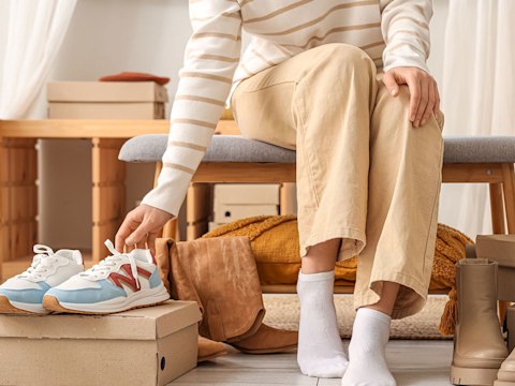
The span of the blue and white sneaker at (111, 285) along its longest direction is 0.2 metres.
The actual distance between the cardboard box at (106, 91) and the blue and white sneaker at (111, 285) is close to 1.8 metres.
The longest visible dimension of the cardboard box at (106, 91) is 0.4 metres.
